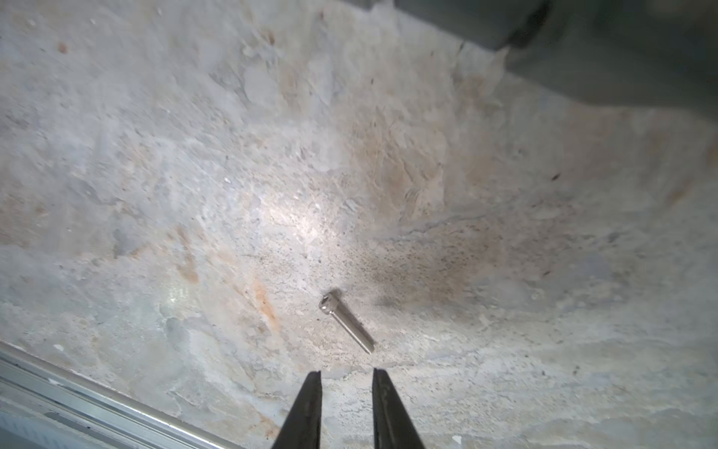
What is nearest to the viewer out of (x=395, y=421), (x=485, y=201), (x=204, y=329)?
(x=395, y=421)

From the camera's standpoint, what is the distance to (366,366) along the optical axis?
13.1 cm

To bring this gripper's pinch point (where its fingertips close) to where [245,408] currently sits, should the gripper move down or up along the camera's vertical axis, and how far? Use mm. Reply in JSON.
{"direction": "down", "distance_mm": 54}

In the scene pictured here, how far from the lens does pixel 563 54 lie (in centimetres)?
7.0

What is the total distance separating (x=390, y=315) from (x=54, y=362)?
0.874ft

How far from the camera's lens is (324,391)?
14.5cm

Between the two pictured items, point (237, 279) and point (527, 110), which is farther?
point (237, 279)

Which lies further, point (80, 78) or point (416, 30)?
point (80, 78)

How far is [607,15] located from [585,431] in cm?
15.9

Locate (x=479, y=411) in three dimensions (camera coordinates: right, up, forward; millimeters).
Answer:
(69, -82, 129)

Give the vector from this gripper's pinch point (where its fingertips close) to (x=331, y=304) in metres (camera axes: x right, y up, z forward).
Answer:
(-0.006, 0.023, 0.024)

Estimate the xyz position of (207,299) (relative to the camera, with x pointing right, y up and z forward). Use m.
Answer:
(-0.074, -0.029, 0.135)

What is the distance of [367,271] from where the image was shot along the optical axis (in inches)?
4.30

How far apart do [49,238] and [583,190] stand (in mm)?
250

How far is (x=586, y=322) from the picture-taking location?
9.9cm

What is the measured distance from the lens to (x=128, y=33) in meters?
0.09

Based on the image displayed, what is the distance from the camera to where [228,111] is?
0.308ft

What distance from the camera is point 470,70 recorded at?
0.07m

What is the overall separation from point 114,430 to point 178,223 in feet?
0.74

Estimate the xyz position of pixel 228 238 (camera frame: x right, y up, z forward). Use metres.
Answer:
(-0.055, 0.001, 0.117)

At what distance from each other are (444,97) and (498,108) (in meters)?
0.02

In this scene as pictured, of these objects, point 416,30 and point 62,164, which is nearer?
point 416,30

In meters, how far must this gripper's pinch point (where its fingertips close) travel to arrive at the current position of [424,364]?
0.05

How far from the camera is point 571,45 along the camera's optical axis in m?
0.07

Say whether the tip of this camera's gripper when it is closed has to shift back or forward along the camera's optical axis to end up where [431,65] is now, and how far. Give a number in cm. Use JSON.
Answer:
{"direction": "back", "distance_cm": 1.8}

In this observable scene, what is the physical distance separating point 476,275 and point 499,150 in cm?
4.5

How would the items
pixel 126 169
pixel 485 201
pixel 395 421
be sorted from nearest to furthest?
pixel 395 421, pixel 485 201, pixel 126 169
